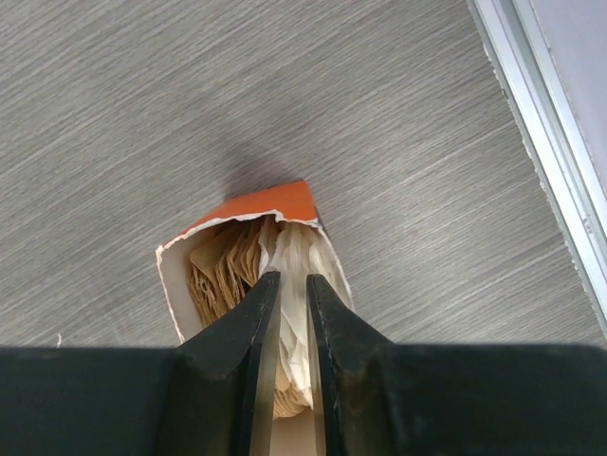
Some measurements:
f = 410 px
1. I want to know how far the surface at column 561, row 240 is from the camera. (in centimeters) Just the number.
26.7
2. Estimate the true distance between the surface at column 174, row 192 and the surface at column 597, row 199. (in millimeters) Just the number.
282
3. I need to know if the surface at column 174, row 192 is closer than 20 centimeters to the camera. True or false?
false
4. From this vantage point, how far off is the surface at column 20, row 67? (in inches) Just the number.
9.4
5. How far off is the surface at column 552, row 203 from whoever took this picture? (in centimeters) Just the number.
26.3
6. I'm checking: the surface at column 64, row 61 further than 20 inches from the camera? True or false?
false
